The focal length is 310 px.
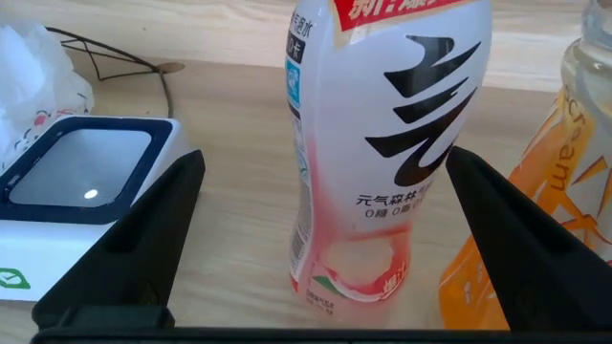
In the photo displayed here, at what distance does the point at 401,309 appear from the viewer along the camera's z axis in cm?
19.1

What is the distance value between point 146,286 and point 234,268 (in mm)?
144

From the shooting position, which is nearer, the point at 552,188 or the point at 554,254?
the point at 554,254

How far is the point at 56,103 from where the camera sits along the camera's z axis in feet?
0.980

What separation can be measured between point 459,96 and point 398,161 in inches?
1.00

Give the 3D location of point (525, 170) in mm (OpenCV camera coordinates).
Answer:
(88, -1, 123)

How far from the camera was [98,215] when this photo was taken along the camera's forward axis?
16.7 cm

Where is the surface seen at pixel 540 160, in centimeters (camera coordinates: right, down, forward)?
(8.6, -0.5, 11.2)

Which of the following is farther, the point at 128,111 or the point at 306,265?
the point at 128,111

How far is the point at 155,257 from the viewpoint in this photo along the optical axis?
3.11 inches

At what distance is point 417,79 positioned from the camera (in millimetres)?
82

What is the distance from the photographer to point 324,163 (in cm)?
10.3

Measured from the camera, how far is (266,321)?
185 millimetres

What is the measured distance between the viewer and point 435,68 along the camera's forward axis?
0.081 metres

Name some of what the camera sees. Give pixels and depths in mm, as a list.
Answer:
- pink bottle (383, 143): 93 mm
- scanner (82, 182): 186 mm

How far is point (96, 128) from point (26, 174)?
0.049 metres

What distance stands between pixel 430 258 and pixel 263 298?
117mm

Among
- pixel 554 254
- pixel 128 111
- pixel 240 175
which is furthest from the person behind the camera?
pixel 128 111
